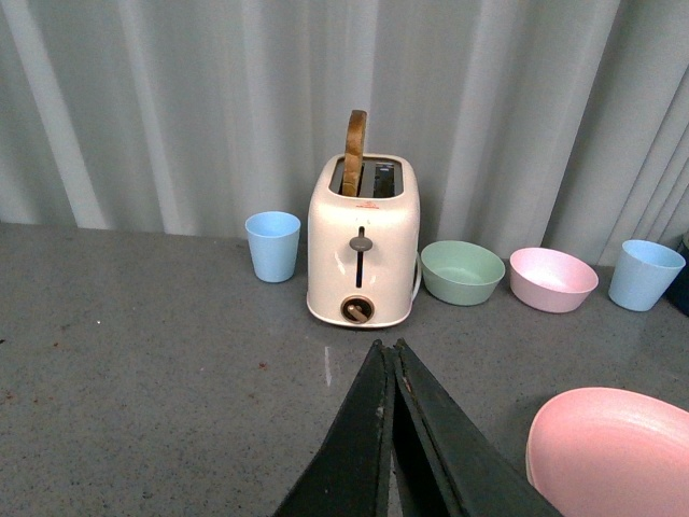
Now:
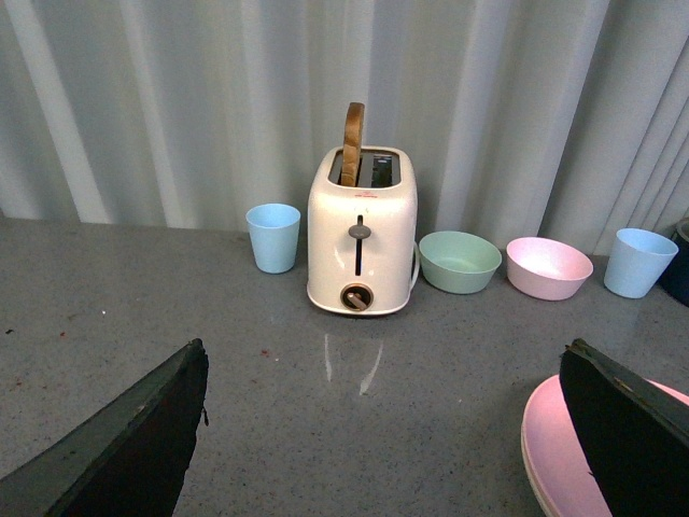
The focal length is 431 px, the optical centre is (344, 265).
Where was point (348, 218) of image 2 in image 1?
[349, 229]
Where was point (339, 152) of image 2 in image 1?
[341, 160]
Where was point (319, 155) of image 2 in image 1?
[320, 162]
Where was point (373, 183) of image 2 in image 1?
[374, 192]
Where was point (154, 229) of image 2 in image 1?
[152, 236]
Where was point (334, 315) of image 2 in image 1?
[334, 327]
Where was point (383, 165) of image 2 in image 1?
[385, 173]
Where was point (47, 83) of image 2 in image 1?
[44, 87]
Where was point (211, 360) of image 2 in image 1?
[207, 373]
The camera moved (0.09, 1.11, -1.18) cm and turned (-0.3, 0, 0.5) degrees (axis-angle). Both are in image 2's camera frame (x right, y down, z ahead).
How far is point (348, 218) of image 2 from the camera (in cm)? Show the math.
In image 1: (349, 229)
Lens distortion: small
Corrected for the turn = (349, 229) rotated by (0.3, 0, -0.5) degrees = (349, 227)
Shift in y = 227 − 218 = 9 px, too small to triangulate
Depth ≈ 47.8 cm
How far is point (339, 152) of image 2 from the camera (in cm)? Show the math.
In image 1: (341, 160)
Lens distortion: small
Corrected for the turn = (341, 160) rotated by (0.3, 0, -0.5) degrees = (340, 158)
Shift in y = 158 − 152 = 6 px, too small to triangulate
Depth ≈ 61.4 cm
